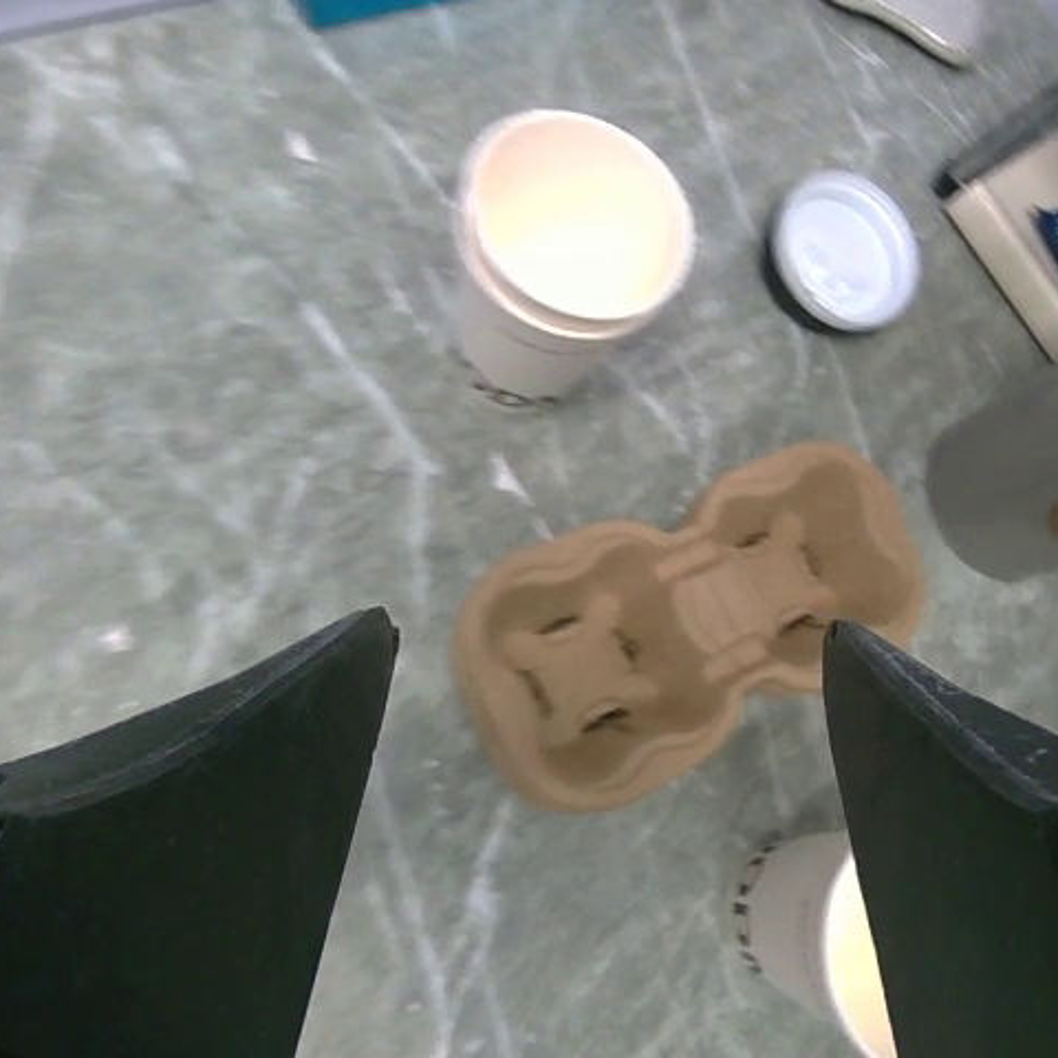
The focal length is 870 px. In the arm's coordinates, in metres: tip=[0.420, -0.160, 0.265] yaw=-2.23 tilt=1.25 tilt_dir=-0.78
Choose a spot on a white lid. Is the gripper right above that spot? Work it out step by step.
White lid: at (845, 241)
Where the gripper would land: (431, 758)
Error right in the image ≈ 0.207 m
Error up in the image ≈ 0.302 m
Image right, in the arm's axes = (cos(yaw), sin(yaw)) = (cos(-2.23), sin(-2.23)) = (-0.612, -0.790)
Image up, in the arm's axes = (-sin(yaw), cos(yaw)) = (0.790, -0.612)
Move = error right * image right + error up * image up = 0.207 * (-0.612, -0.790) + 0.302 * (0.790, -0.612) = (0.112, -0.348) m
New position = tip + move = (0.420, -0.160) + (0.112, -0.348) = (0.532, -0.508) m
Distance to move = sqrt(0.112^2 + (-0.348)^2) = 0.366 m
Lined up (within 0.02 m)? 0.366 >= 0.02, so no
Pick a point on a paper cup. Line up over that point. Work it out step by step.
Paper cup: at (801, 915)
Where the gripper would land: (431, 758)
Error right in the image ≈ 0.130 m
Error up in the image ≈ -0.059 m
Image right, in the arm's axes = (cos(yaw), sin(yaw)) = (cos(-2.23), sin(-2.23)) = (-0.612, -0.790)
Image up, in the arm's axes = (-sin(yaw), cos(yaw)) = (0.790, -0.612)
Move = error right * image right + error up * image up = 0.130 * (-0.612, -0.790) + (-0.059) * (0.790, -0.612) = (-0.126, -0.067) m
New position = tip + move = (0.420, -0.160) + (-0.126, -0.067) = (0.294, -0.227) m
Distance to move = sqrt((-0.126)^2 + (-0.067)^2) = 0.143 m
Lined up before moving (within 0.02 m)? 0.143 >= 0.02, so no
